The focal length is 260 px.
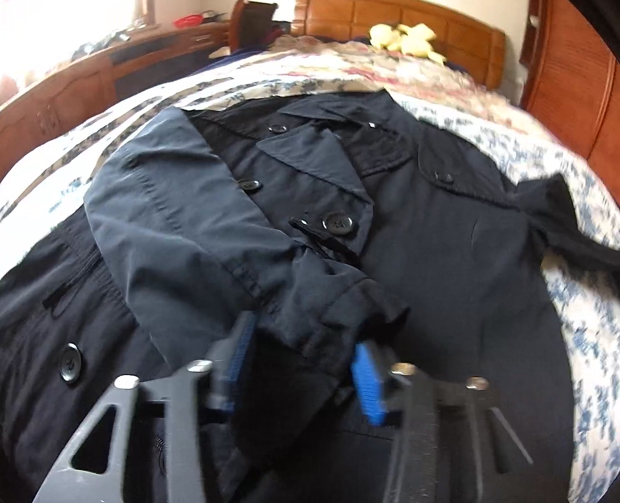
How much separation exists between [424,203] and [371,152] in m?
0.098

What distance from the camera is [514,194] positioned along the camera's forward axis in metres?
0.224

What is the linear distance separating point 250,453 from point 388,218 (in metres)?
0.185

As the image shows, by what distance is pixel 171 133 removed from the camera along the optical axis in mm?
239

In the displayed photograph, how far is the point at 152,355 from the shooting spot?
10.2 cm

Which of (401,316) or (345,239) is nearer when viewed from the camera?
(401,316)

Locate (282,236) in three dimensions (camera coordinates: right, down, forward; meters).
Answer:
(-0.015, -0.009, 0.145)

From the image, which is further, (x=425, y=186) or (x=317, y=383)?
(x=425, y=186)

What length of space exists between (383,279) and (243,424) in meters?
0.113

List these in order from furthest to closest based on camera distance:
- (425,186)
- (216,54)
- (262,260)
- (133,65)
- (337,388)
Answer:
1. (216,54)
2. (133,65)
3. (425,186)
4. (262,260)
5. (337,388)

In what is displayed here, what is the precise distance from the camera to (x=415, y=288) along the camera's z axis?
14.8 centimetres

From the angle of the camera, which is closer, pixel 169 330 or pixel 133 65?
pixel 169 330

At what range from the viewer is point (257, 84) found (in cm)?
48.5

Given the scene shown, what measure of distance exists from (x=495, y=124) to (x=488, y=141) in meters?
0.197

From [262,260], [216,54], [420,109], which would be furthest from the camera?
[216,54]

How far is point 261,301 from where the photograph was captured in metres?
0.122

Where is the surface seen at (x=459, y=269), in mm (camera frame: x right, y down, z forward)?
(106, 12, 158)

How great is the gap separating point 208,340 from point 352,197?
16.1cm

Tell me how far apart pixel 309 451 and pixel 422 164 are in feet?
0.965

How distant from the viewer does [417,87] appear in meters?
0.689

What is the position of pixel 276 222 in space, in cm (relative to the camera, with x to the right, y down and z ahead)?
(-2.4, -2.2, 18.5)

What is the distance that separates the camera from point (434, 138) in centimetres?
30.7

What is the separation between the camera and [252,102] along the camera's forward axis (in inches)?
13.41
